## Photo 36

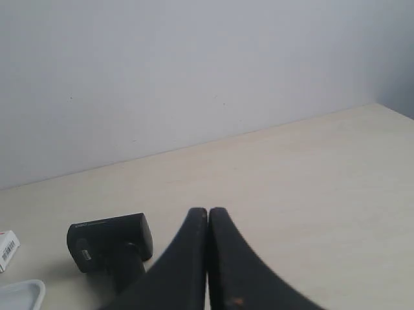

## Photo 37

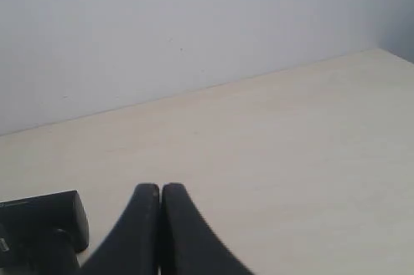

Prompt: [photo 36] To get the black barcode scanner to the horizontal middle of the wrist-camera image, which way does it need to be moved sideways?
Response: right

